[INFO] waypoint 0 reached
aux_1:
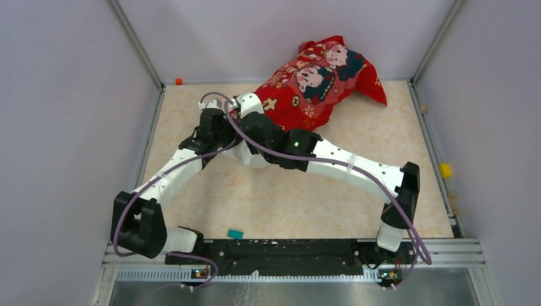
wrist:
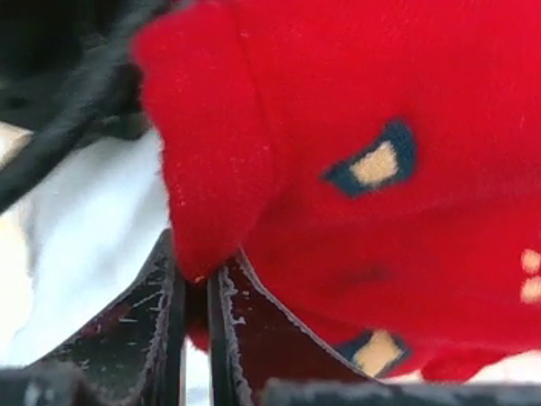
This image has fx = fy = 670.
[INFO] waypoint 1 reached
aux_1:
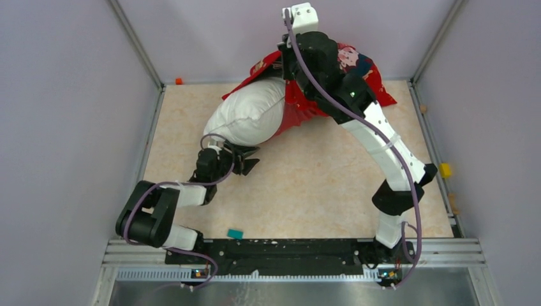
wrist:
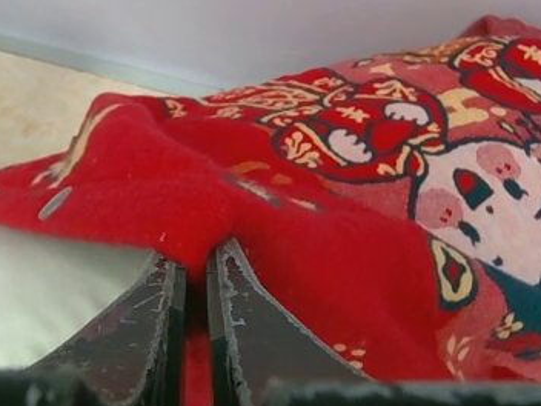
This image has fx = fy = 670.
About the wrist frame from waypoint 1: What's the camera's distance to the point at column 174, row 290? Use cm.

10.5

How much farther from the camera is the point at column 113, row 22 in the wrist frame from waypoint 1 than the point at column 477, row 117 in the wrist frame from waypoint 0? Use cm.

57.4

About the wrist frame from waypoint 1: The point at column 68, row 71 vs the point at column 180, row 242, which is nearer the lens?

point at column 180, row 242

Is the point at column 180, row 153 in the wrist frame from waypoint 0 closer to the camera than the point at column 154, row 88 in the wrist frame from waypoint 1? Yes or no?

Yes

